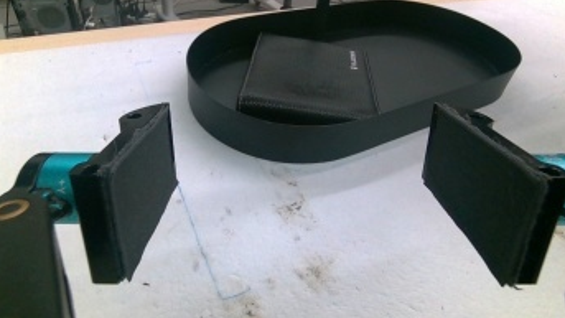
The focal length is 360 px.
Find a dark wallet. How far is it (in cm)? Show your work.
Pixel: (307, 76)
Endpoints: (248, 72), (373, 91)
Span in pixels = sqrt((373 - 248)**2 + (91 - 72)**2) = 126 px
Physical span ~ 9.4 cm
Depth = focal length * physical span / span in pixels = 360 * 9.4 / 126 = 26.9 cm
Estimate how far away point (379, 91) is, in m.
0.293
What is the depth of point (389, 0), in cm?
37.3
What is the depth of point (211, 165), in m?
0.215
